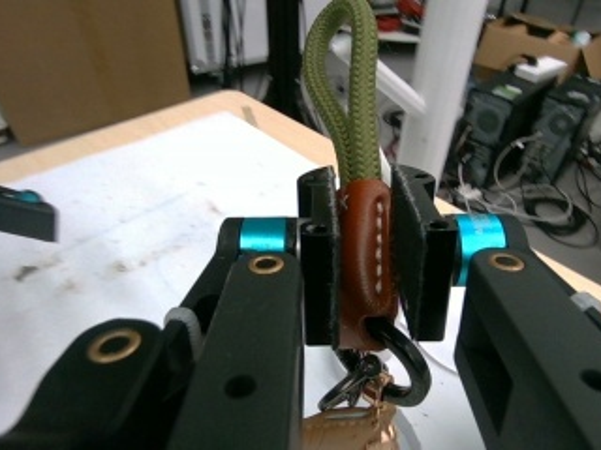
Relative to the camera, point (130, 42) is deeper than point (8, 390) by 5.2 feet.
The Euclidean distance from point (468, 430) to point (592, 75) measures 8.0 feet.
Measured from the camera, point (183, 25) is 7.1 feet away.
